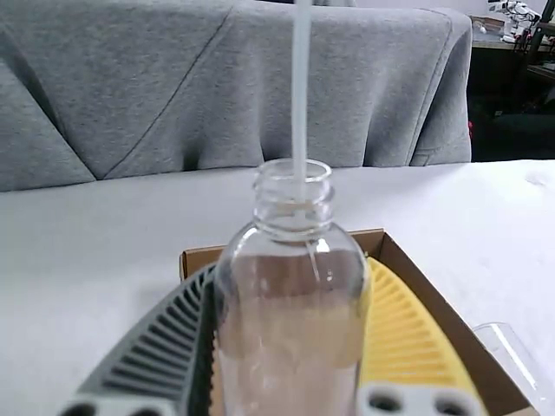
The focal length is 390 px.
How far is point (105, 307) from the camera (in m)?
0.297
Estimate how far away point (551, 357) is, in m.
0.271
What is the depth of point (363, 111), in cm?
45.9
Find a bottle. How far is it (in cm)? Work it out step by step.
Pixel: (290, 281)
Endpoints: (214, 287), (362, 287)
Size in pixels = 362 − 214 = 148 px
True size ≈ 4.0 cm
Depth = focal length × true size / size in pixels = 390 × 4.0 / 148 = 10.5 cm
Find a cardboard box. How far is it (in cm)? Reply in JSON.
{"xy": [504, 399], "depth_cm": 19.6}
